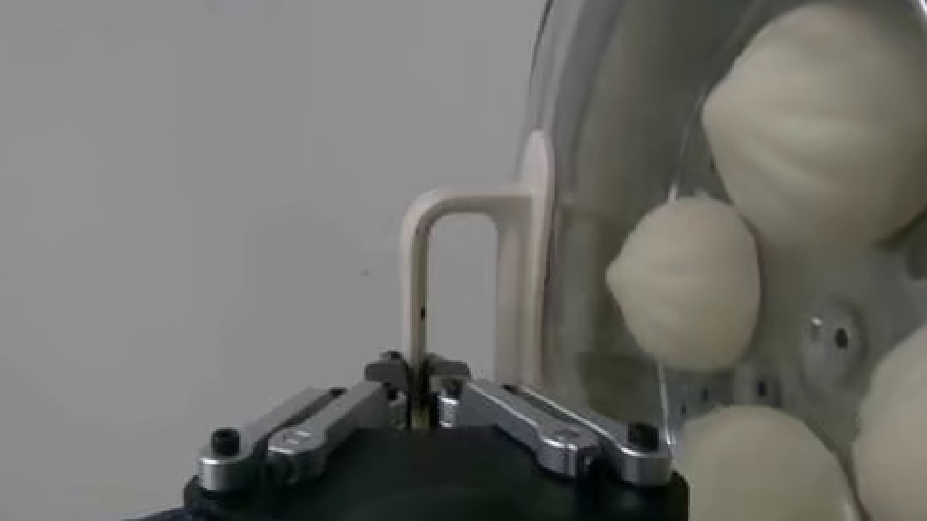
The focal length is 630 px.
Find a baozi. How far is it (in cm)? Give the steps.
Location: (684, 269)
Edge pixels: (683, 200), (683, 368)
Size in pixels = 368 - 200 = 168 px
True size ≈ 7.3 cm
Depth = focal length × true size / size in pixels = 630 × 7.3 / 168 = 27.4 cm
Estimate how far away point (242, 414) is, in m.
0.568
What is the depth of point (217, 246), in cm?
53.9
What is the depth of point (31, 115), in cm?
52.1
